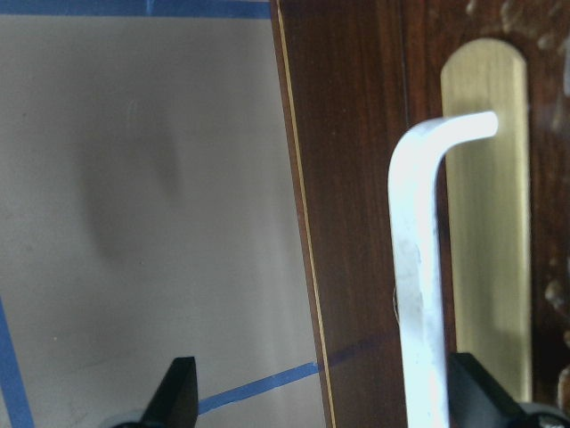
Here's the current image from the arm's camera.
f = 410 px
<question>Which way should the end effector shift to line up with the white handle at [416, 267], left or right?
Options: right | left</question>
<answer>right</answer>
<question>How far in the gripper's pointing direction does the drawer at [356, 223] lie beyond the fingertips?
Options: 3.1 cm | 1.6 cm | 6.1 cm</question>
<answer>6.1 cm</answer>
<question>For alignment with the drawer at [356, 223], what lateral step should the arm take?
Options: 2.3 cm right | 2.3 cm left</question>
<answer>2.3 cm right</answer>
<question>From the hand camera, give the drawer at [356, 223]'s vertical offset from the gripper centerline.
Options: 4.7 cm down | 4.7 cm up</question>
<answer>4.7 cm up</answer>
